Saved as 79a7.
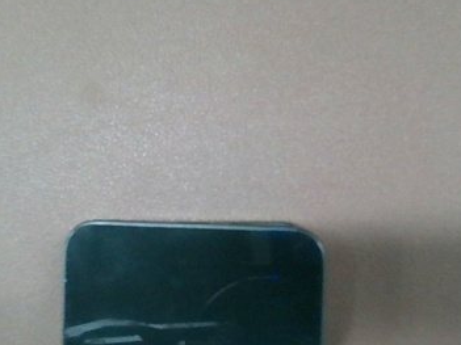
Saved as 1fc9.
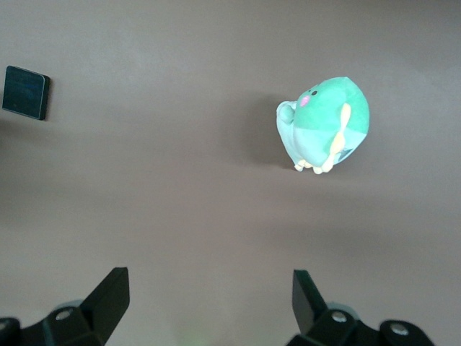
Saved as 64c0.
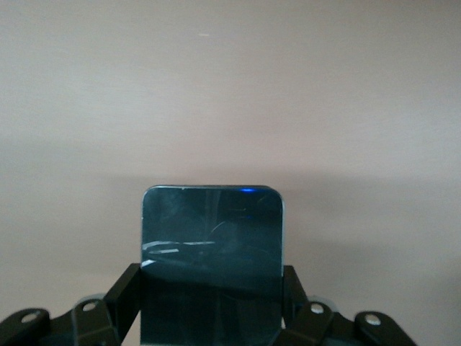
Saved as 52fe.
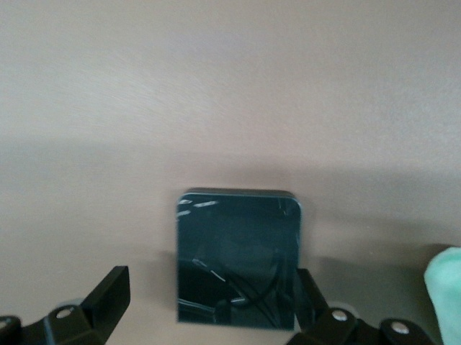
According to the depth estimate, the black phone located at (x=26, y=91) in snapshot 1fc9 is 53.1 centimetres from the camera.
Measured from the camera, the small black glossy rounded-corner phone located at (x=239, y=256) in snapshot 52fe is 16.9 centimetres away.
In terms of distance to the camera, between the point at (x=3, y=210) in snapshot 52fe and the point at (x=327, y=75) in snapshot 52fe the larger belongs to the point at (x=3, y=210) in snapshot 52fe.
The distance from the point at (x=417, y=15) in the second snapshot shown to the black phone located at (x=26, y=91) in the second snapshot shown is 74.2 centimetres.
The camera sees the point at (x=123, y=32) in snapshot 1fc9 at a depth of 51.5 centimetres.
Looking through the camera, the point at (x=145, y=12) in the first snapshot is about 16.4 centimetres away.
